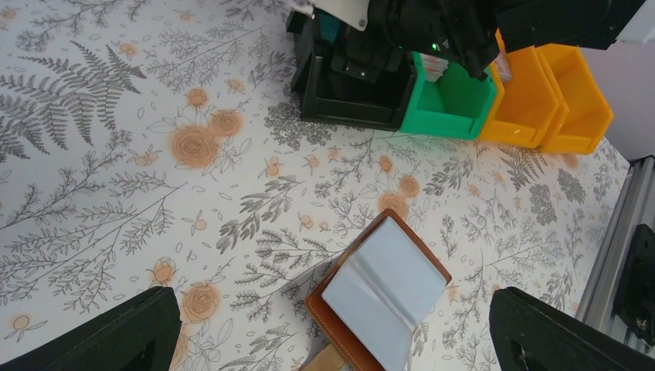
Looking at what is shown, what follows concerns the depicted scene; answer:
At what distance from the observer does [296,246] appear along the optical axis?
0.32 m

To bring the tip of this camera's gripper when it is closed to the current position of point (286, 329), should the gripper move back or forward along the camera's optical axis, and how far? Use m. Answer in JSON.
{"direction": "forward", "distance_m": 0.193}

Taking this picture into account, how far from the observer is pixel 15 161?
25.9 centimetres

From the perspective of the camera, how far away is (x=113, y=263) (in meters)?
0.26

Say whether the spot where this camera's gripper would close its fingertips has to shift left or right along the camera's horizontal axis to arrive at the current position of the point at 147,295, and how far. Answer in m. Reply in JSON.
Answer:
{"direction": "left", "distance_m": 0.048}

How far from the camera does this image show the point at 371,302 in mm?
307

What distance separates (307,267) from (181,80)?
0.23 metres

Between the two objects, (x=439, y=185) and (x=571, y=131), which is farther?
(x=571, y=131)

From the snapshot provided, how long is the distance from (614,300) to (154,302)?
1.970 ft

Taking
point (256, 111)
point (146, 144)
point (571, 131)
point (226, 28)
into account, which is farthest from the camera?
point (571, 131)

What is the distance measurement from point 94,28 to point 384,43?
0.934 feet

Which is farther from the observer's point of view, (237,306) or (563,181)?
(563,181)

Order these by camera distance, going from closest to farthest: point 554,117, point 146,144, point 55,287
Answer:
point 55,287 → point 146,144 → point 554,117

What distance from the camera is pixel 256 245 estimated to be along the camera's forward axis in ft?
1.01

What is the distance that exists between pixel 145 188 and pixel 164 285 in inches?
3.34

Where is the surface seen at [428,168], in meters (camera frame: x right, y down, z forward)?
(0.126, -0.020, 0.425)

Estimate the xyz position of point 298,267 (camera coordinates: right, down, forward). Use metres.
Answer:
(-0.029, 0.077, 0.314)

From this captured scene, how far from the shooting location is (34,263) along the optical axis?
9.44 inches

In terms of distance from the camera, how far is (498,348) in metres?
0.09

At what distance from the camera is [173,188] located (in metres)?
0.30

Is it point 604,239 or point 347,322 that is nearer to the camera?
point 347,322

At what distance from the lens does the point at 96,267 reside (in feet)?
0.83

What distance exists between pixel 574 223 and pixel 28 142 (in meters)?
0.66

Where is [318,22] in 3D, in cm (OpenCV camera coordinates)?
(-1.0, -16.0, 32.8)

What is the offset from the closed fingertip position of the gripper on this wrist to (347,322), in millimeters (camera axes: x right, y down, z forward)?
(13, 78, 177)

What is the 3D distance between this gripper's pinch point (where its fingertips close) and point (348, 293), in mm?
210

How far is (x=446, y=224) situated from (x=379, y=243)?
0.11 m
